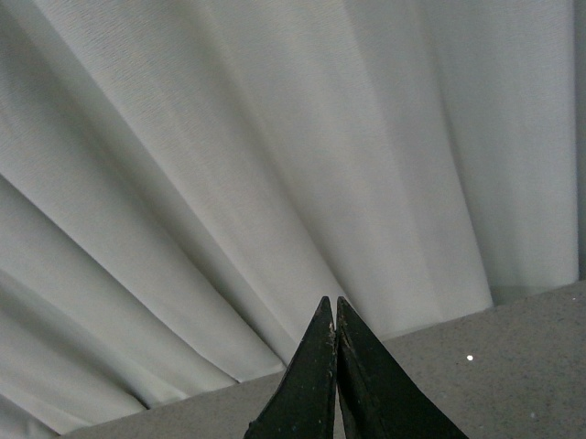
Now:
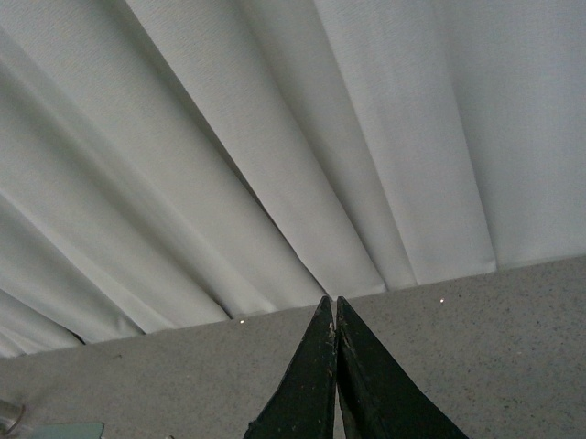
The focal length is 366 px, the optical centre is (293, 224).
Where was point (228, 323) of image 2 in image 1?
[143, 414]
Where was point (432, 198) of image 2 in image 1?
[298, 295]
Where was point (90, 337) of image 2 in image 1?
out of view
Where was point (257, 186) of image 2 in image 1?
[143, 297]
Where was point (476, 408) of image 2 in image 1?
out of view
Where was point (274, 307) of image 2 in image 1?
[185, 394]
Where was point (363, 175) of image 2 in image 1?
[240, 276]
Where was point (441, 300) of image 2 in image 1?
hidden
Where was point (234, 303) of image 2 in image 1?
[149, 392]
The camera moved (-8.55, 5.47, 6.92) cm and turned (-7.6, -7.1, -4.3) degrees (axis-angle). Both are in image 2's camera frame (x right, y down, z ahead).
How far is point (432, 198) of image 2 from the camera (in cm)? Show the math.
In image 1: (298, 295)
Lens distortion: small
Without the rotation = (298, 295) rotated by (7.6, 7.1, 4.3) degrees = (340, 248)
Parallax in x = 340 − 432 = -92 px
Pixels from centre = 340 − 293 = 47 px
Depth = (focal length × move right − pixels from centre × move ahead) ÷ parallax = (366 × (-8.55) − 47 × 6.92) ÷ (-92) = (-3129.3 − 325.24) ÷ (-92) = -3454.54 ÷ (-92) = 37.5 cm
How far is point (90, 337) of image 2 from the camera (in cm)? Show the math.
In image 1: out of view, so can't triangulate
Estimated depth ≈ 70.3 cm
